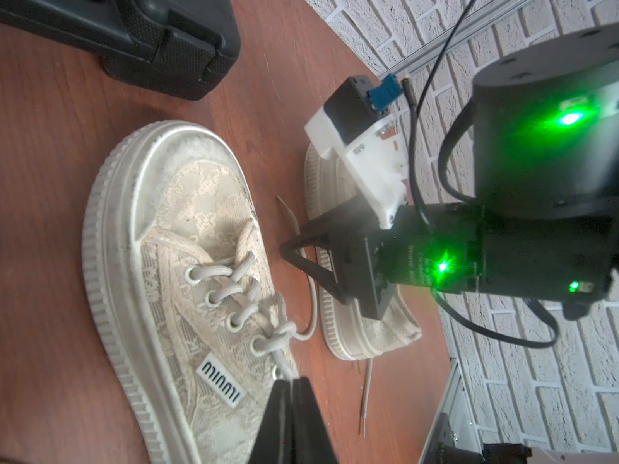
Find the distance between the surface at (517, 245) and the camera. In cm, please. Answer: 16.4 cm
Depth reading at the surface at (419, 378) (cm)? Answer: 47.2 cm
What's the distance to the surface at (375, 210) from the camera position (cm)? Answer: 19.2 cm
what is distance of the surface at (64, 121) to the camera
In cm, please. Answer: 13.8 cm
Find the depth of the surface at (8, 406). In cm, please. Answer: 9.9 cm
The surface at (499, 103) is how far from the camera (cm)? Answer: 13.2 cm
